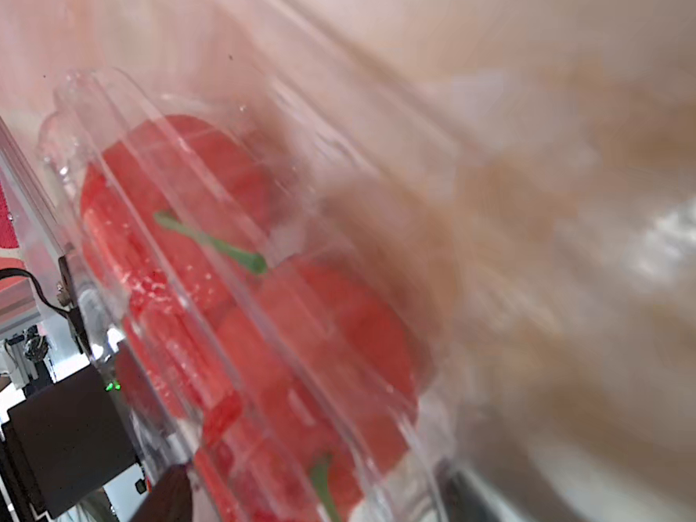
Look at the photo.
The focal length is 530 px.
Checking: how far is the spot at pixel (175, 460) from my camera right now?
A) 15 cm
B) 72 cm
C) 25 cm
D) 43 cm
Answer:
C)
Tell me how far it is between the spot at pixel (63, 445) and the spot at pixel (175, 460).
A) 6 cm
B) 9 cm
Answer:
A)
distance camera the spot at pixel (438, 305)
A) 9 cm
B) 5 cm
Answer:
A)
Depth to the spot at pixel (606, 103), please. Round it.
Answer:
6 cm.
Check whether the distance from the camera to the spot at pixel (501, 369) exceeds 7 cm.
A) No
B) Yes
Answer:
B)
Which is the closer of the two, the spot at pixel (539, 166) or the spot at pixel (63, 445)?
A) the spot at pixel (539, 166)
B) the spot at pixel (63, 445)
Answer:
A)
